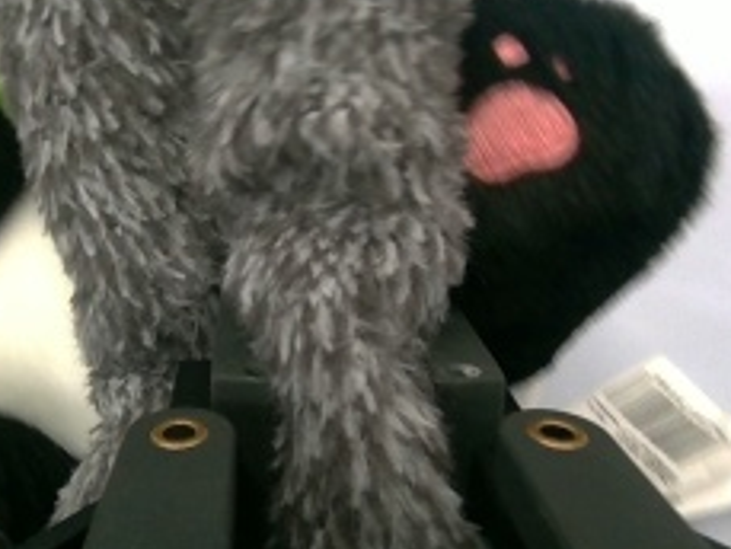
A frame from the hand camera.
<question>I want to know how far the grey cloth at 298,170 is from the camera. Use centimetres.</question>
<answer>8.4cm</answer>
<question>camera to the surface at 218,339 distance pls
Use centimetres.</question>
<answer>8.5cm</answer>
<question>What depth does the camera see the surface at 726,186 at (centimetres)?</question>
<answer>19.9cm</answer>
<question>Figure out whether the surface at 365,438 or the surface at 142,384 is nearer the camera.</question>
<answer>The surface at 365,438</answer>
